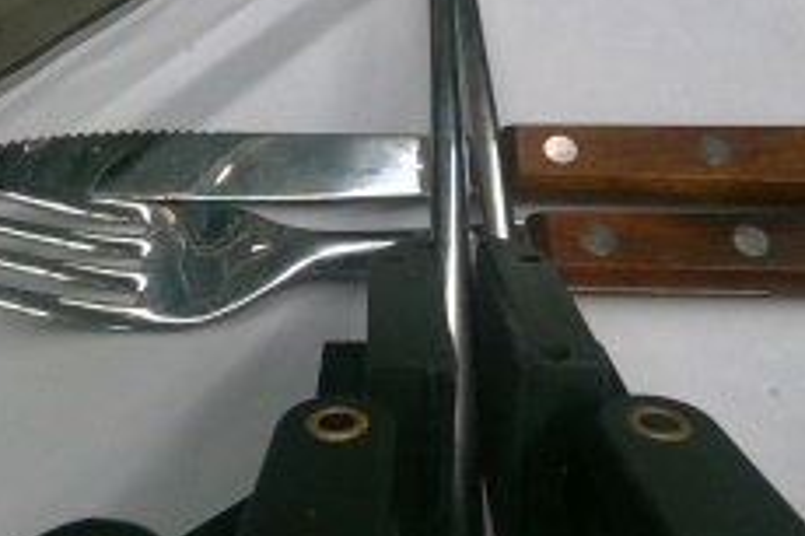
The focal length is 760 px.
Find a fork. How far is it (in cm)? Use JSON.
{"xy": [159, 264], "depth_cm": 12.7}
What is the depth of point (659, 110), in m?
0.154
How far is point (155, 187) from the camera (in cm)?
13.5
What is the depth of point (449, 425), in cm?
8.3
